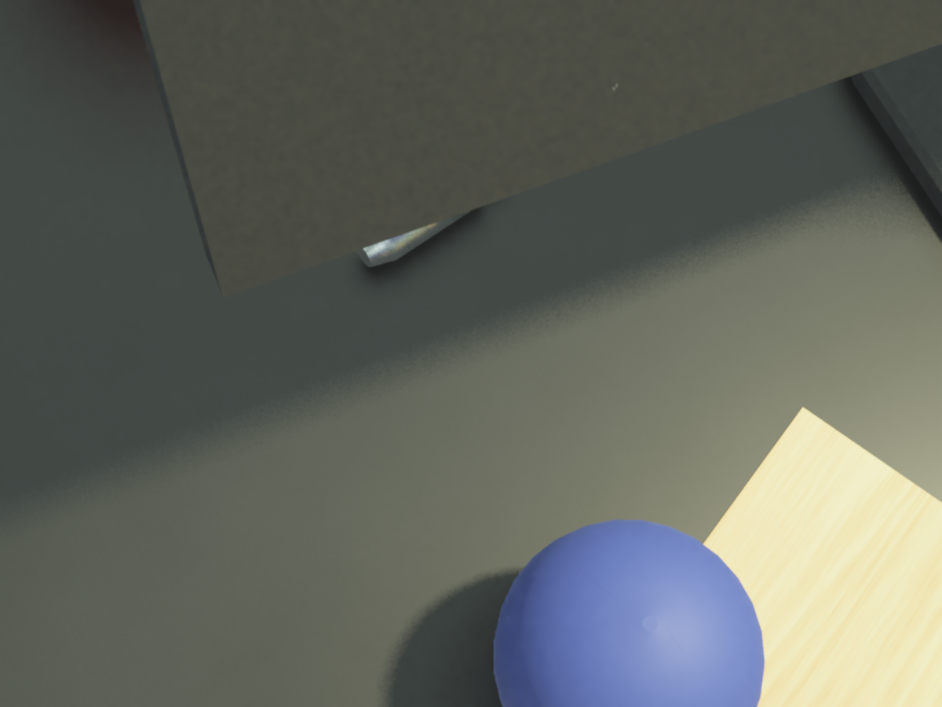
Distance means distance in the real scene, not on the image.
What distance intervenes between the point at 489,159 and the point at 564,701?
0.113 m

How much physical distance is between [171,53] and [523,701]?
0.160 m

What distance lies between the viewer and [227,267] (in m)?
0.192

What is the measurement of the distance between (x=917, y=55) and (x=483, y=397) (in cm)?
16.1

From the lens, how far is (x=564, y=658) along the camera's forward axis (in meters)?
0.253

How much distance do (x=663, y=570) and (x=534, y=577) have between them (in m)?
0.027

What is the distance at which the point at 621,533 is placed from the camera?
26.8cm

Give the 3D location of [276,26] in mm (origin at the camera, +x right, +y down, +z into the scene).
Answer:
(-22, -37, 150)

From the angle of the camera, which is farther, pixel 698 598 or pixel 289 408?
pixel 289 408

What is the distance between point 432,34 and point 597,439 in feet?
0.589

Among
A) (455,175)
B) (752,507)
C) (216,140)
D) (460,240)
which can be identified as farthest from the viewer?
(460,240)

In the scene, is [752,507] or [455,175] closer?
[455,175]

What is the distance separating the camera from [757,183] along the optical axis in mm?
362

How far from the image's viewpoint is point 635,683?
248mm

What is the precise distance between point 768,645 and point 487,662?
0.066 meters

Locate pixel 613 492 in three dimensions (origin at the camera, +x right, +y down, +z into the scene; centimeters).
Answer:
(3.5, 3.4, 32.2)

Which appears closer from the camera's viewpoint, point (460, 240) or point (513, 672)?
point (513, 672)

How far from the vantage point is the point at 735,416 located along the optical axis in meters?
0.332

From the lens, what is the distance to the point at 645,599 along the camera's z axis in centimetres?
25.3

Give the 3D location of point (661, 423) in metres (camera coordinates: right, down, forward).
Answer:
(0.048, 0.018, 0.330)

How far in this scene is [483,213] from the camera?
354mm

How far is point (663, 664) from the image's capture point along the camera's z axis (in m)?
0.249

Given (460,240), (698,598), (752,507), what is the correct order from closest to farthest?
(698,598)
(752,507)
(460,240)
